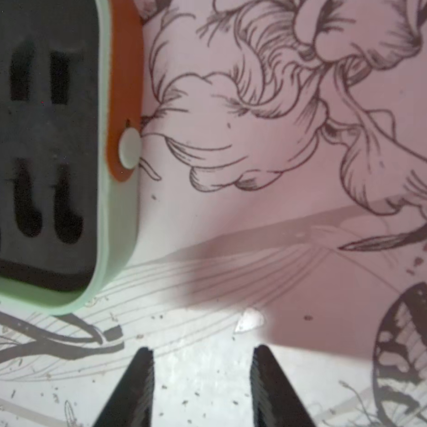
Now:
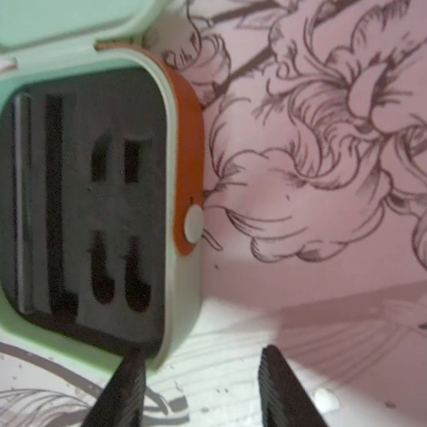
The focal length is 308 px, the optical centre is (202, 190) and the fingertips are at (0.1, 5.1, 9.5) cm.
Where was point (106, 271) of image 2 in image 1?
[32, 202]
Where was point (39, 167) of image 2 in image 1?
out of view
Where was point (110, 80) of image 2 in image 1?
out of view
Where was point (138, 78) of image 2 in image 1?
out of view
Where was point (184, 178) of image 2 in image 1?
[120, 101]
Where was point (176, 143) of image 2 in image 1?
[110, 60]
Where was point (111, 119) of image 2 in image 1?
[33, 25]
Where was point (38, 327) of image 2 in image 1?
out of view
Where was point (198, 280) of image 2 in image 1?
[135, 211]
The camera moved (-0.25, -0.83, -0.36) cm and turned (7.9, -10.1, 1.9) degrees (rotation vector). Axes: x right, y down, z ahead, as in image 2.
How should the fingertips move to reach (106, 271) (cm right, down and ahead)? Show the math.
In image 1: (32, 202)
Lens distortion: small, but non-square pixels can throw off triangulation
Estimated depth: about 12.2 cm
Right of the camera: about -3.8 cm
Down from the camera: about 3.0 cm
From the fingertips = (right, down, depth) - fingertips = (-3.8, 3.0, 12.2) - (0.1, 5.1, 9.5) = (-3.9, -2.1, 2.7) cm
Would closing now pinch that exact spot? no
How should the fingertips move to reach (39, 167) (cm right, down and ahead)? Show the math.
In image 1: out of view, so can't triangulate
Estimated depth: about 13.2 cm
Right of the camera = (x - centre x) * depth / focal length = (39 - 202) * 13.2 / 308 = -7.0 cm
Down from the camera = (y - centre y) * depth / focal length = (167 - 190) * 13.2 / 308 = -1.0 cm
From the fingertips = (right, down, depth) - fingertips = (-7.0, -1.0, 13.2) - (0.1, 5.1, 9.5) = (-7.1, -6.1, 3.7) cm
Would closing now pinch that exact spot? no
